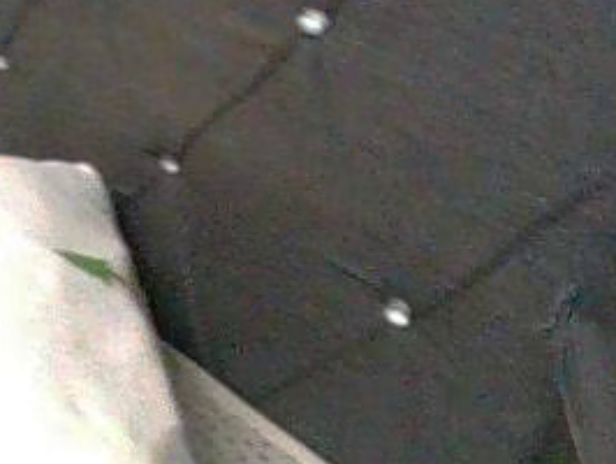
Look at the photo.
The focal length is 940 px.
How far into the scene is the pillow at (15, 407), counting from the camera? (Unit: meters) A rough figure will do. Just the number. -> 0.49
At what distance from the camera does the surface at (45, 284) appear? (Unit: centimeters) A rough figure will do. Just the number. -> 59
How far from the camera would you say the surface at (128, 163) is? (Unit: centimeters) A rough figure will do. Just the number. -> 83
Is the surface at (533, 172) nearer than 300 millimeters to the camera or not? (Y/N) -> N
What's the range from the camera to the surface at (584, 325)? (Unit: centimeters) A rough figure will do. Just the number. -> 11
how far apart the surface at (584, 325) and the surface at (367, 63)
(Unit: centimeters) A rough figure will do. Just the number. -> 56
